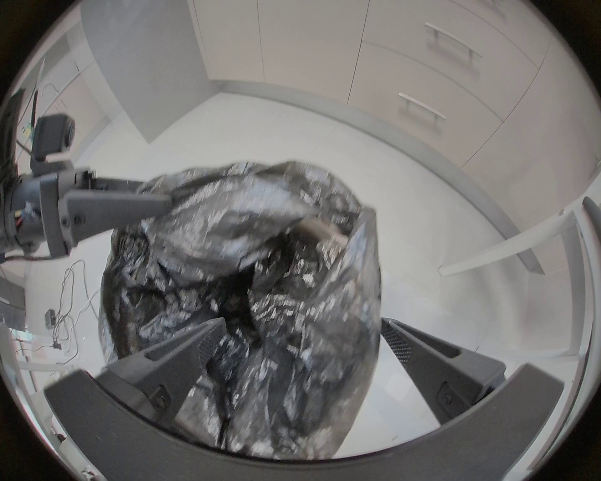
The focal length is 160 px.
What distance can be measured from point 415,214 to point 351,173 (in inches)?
9.50

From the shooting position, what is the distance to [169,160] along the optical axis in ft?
1.641

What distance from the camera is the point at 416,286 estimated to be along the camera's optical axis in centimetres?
36.6

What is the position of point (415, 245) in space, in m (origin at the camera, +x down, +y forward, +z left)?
(0.016, 0.404, -0.328)

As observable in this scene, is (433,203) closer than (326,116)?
Yes

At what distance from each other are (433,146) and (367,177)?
10.52 inches

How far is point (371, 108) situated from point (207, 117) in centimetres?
72.3

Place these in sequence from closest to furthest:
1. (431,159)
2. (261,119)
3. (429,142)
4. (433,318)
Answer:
(433,318), (429,142), (431,159), (261,119)

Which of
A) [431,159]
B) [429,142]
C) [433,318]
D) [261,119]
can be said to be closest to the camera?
[433,318]

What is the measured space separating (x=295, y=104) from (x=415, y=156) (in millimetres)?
572

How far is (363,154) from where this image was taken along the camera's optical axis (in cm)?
51.5

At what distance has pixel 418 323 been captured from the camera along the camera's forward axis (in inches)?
13.12

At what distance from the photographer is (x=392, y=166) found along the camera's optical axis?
50.3 cm

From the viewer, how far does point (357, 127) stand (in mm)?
571

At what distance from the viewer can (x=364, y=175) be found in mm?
480

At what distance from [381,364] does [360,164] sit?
0.582 meters

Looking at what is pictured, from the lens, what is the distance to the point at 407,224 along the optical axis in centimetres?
42.6

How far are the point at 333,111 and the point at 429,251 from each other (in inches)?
25.12

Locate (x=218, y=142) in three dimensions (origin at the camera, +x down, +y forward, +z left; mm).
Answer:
(-381, 529, 318)

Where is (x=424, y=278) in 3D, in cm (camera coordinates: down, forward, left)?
(10.6, 37.3, -34.2)

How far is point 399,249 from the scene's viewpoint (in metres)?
0.400

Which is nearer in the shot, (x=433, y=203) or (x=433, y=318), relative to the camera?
(x=433, y=318)

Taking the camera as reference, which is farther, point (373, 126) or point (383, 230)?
point (373, 126)
